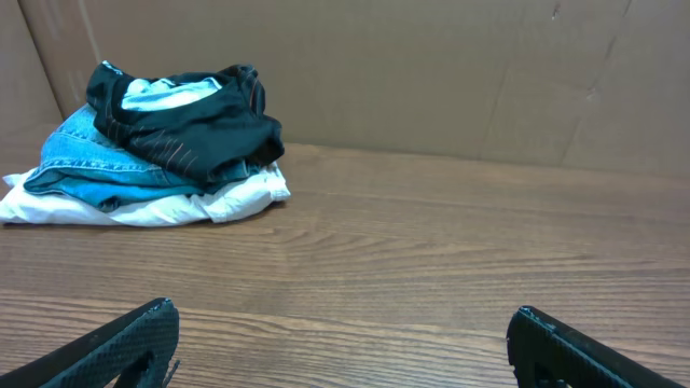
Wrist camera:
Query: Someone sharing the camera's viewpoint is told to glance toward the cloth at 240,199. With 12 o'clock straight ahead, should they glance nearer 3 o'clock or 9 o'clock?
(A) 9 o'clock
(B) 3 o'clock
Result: (A)
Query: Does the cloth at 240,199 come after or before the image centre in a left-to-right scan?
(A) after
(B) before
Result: (B)
